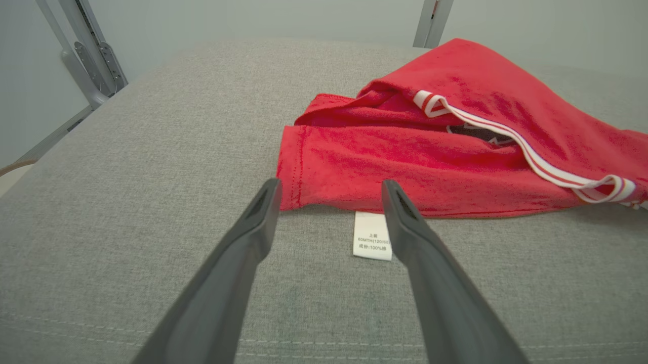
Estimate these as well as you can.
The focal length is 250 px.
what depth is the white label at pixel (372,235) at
around 0.170 m
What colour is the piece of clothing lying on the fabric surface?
Red
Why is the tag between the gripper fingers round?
It isn't round; it's rectangular.
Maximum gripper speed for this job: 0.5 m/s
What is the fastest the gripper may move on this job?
0.5 m/s
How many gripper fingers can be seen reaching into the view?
Two
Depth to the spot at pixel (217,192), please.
around 0.187 m
